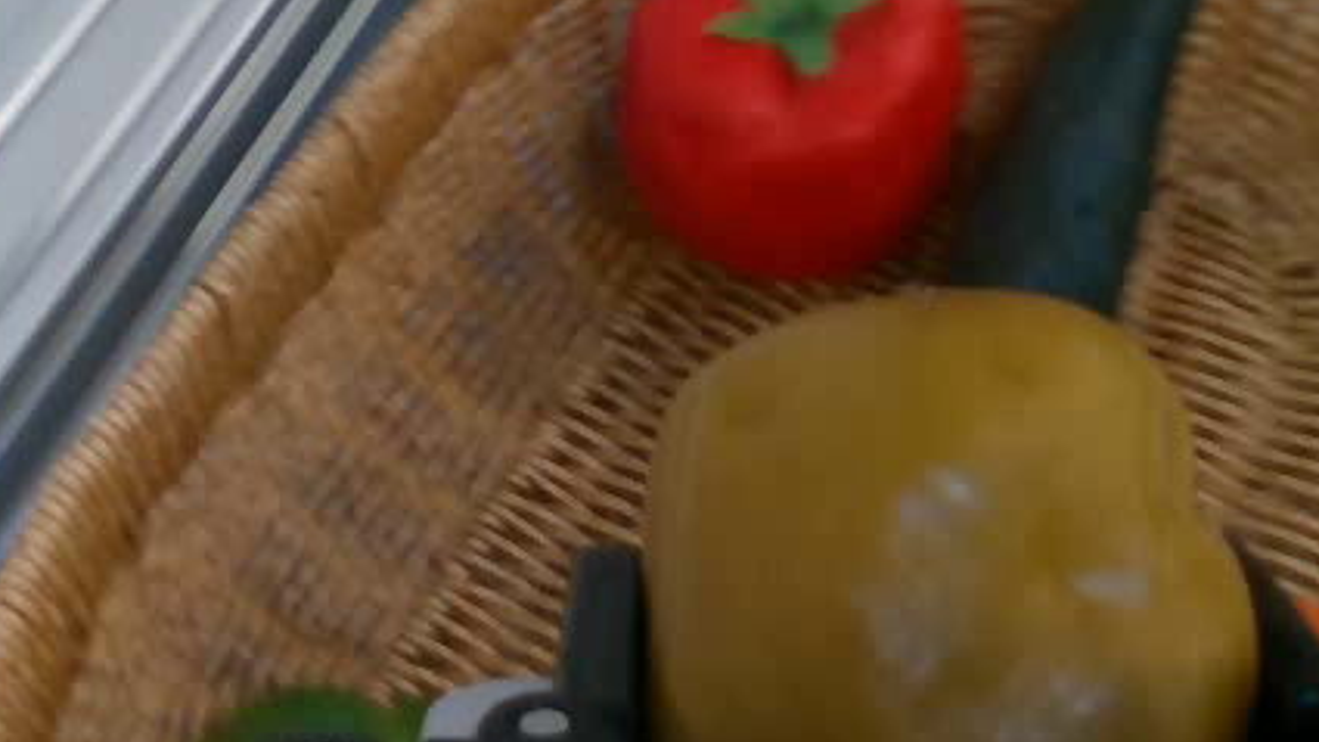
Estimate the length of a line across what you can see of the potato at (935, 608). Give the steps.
True size ~ 4.8 cm
Endpoints: (653, 608), (1249, 608)
Size in the image = 1249 - 653 = 596 px
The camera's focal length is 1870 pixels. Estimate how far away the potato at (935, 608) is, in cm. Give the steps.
Distance from the camera = focal length * true size / size in the image = 1870 * 4.8 / 596 = 15.1 cm
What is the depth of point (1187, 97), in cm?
41.4
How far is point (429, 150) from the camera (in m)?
0.377
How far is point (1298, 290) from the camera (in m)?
0.397
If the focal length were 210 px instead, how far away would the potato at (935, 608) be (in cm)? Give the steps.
Distance from the camera = focal length * true size / size in the image = 210 * 4.8 / 596 = 1.7 cm
